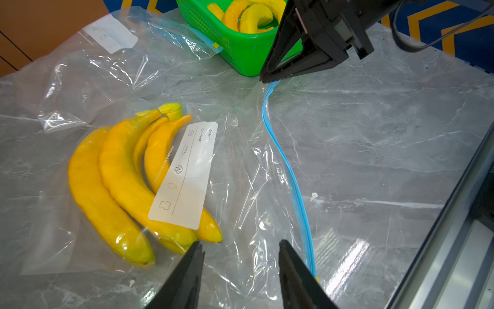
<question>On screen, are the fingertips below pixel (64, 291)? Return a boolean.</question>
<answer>False</answer>
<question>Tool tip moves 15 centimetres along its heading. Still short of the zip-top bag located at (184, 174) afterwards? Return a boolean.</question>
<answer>False</answer>
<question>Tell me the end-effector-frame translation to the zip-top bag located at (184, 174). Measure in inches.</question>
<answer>left by 2.7, then down by 1.1, then forward by 4.4</answer>
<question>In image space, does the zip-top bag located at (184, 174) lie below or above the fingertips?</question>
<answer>Above</answer>
